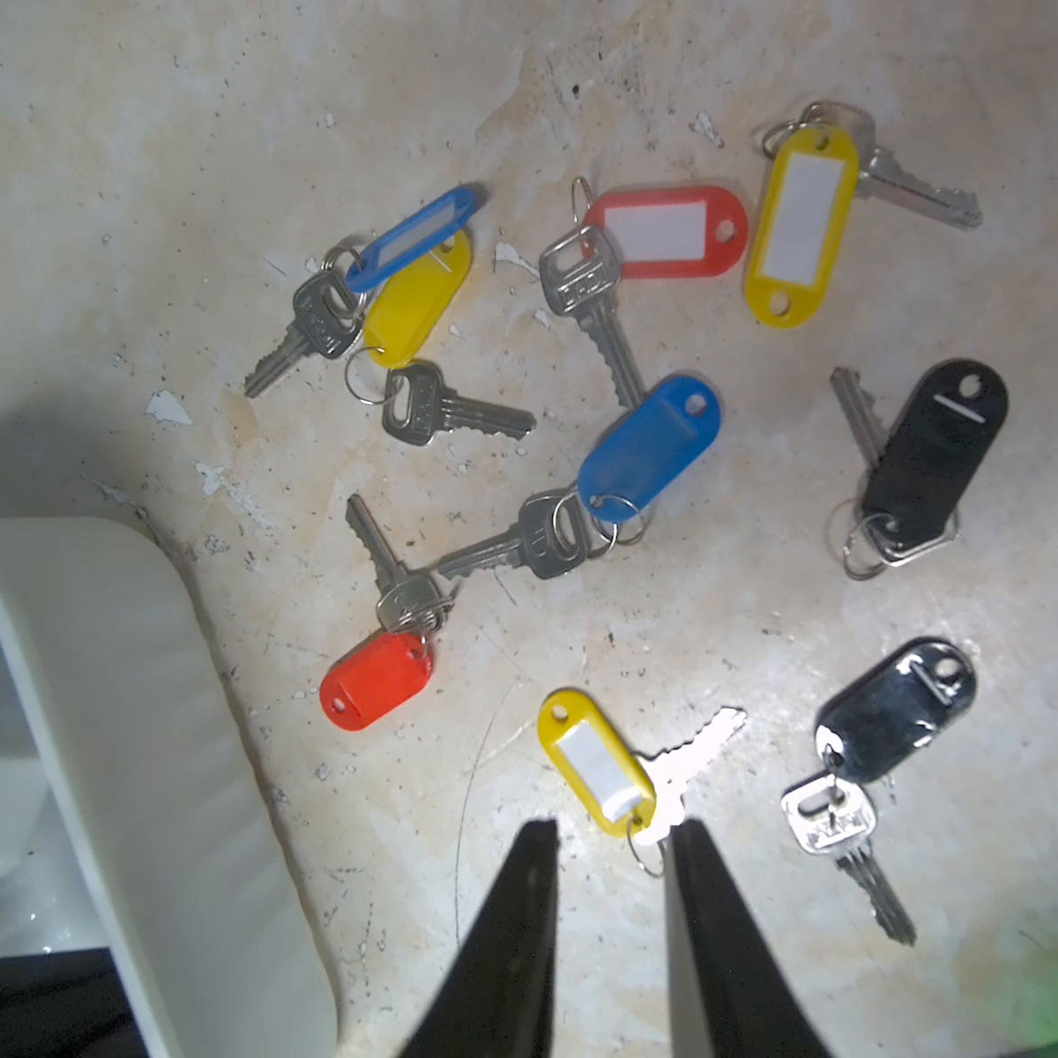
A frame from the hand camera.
> Need depth of the red-tagged key near (675, 233) from the camera. Roughly is fine.
170 millimeters
> The red-tagged key near (675, 233) length? Roughly is fine.
40 millimeters
> What would the plastic tag near (669, 431) measure tip to tip? Roughly is fine.
49 millimeters
